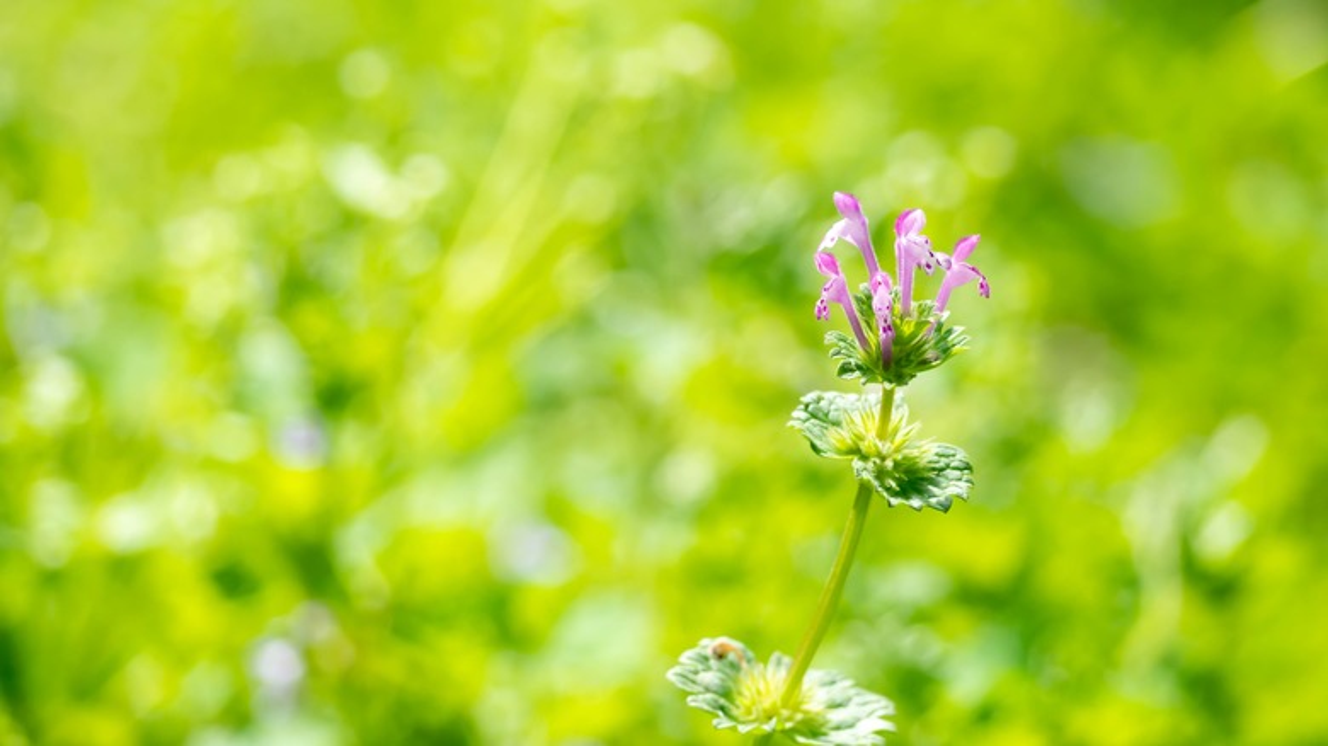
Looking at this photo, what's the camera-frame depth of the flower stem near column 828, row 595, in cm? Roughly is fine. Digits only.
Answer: 31
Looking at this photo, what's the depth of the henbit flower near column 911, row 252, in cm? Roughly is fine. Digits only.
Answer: 32
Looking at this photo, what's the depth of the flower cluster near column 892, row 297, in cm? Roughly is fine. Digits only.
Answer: 32
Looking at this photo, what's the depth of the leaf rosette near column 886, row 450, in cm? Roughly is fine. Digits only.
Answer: 32
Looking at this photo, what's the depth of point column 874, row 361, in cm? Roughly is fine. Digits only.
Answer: 31
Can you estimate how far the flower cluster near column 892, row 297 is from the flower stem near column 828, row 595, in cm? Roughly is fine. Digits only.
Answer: 4
